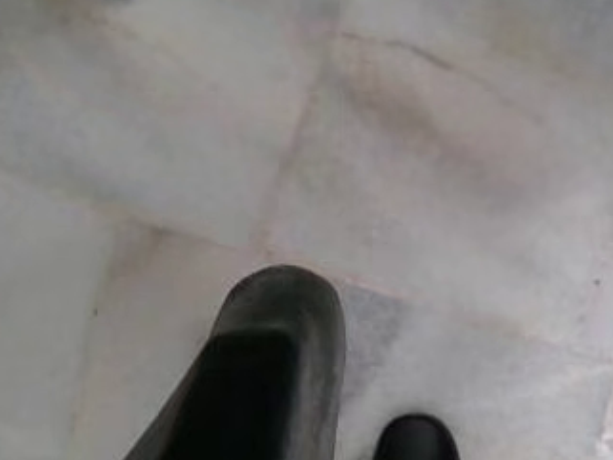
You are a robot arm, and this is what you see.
Prompt: 5.4 cm: is the point at (308,296) farther than that from the camera? Write 1 for yes and 0 for no.
Response: 1

Prompt: 40 cm: is the point at (84,176) farther than that from the camera? Write 1 for yes and 0 for no.
Response: 1

Prompt: Find the distance between the point at (564,430) and the camera. Use centimetres.
Response: 58.5 cm.

Prompt: What's the camera's distance to the point at (545,77), in centimetres?
Response: 62.4 cm.

Prompt: Estimate the real-world distance between the point at (564,430) and the point at (84,176). Use centimetres.
Response: 44.5 cm.

Prompt: How far are the point at (545,77) and the point at (48,455) from each other, in centimetres?
Response: 51.2 cm.

Prompt: Looking at this photo, what's the depth of the point at (2,409), in centimetres?
Response: 66.4 cm.

